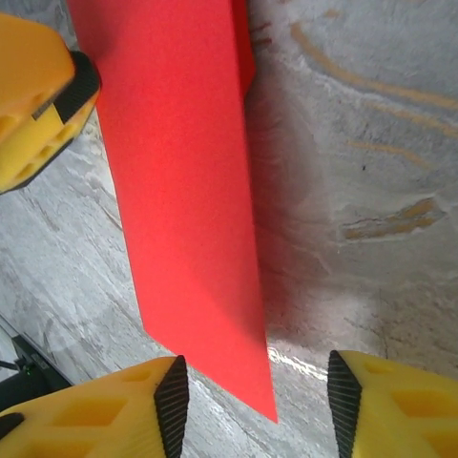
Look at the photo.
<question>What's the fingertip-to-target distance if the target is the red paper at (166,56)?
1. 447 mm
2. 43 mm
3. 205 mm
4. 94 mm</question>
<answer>4</answer>
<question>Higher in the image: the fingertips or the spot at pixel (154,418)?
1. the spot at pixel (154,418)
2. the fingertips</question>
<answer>2</answer>
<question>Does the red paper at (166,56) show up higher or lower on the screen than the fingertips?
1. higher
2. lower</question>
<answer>1</answer>
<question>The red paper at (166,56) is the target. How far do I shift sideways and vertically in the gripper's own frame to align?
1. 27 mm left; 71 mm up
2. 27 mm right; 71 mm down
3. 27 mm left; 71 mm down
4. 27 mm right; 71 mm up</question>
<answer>1</answer>
